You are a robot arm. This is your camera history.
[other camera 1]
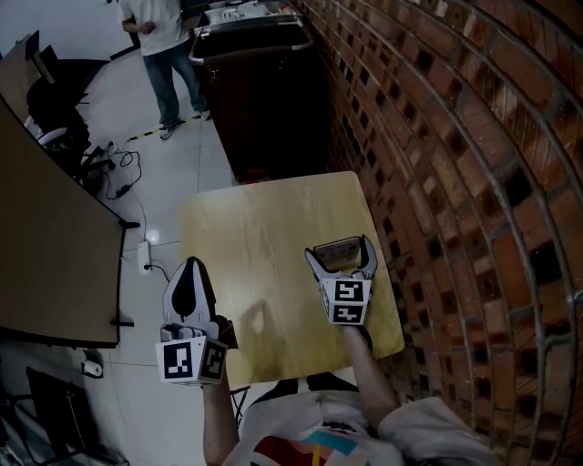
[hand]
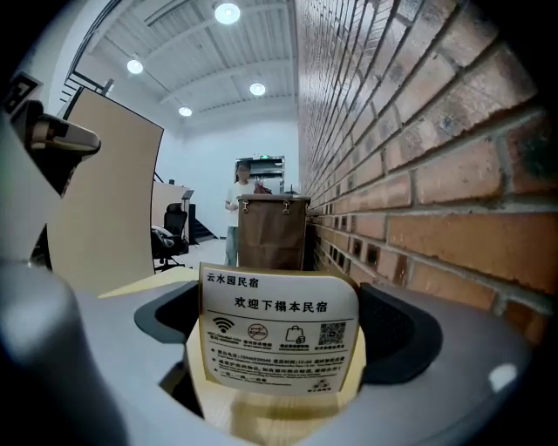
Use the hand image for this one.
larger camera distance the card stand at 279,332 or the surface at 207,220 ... The surface at 207,220
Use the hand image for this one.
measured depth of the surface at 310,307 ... 7.3 centimeters
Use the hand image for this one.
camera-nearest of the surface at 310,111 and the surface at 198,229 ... The surface at 310,111
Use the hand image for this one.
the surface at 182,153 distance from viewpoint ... 462.1 centimeters
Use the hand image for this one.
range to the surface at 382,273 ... 18.6 centimeters
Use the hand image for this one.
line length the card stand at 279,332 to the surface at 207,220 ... 534.1 centimeters
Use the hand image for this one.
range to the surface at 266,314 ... 7.4 centimeters
